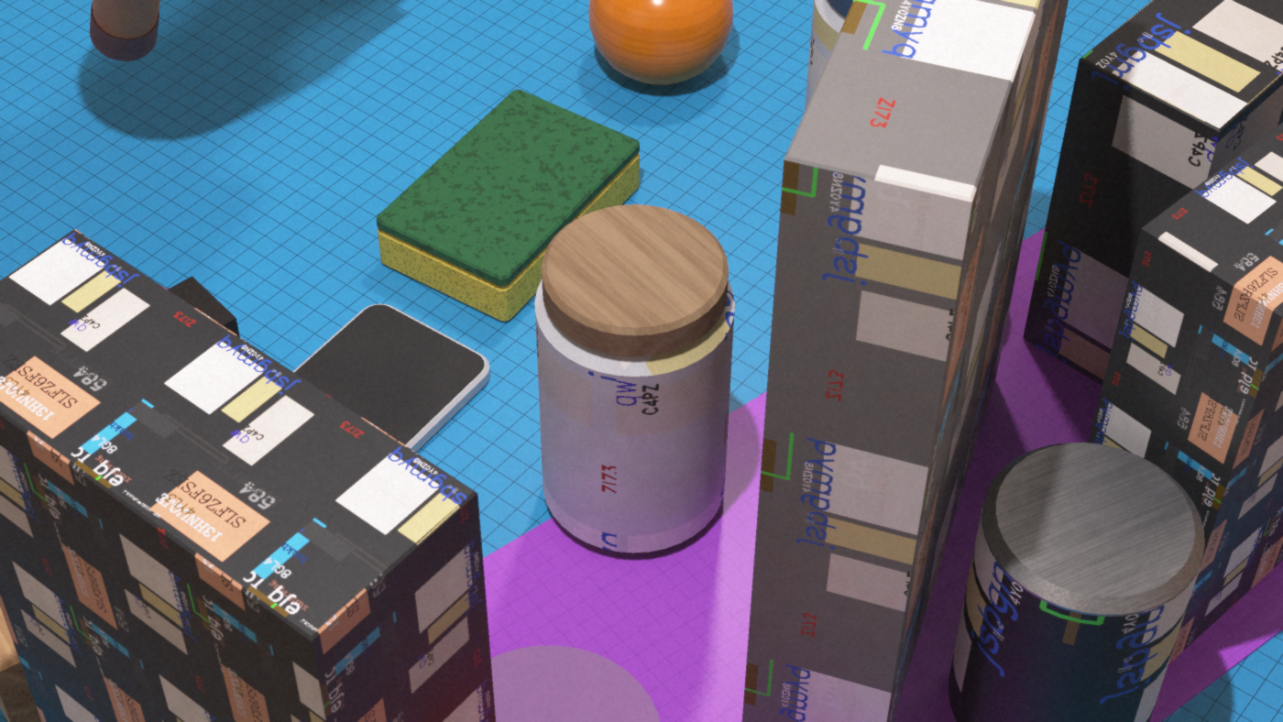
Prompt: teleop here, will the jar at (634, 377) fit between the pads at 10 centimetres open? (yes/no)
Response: yes

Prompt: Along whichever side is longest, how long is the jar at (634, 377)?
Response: 13.9 centimetres

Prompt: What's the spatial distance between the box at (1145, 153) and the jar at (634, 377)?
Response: 21.9 centimetres

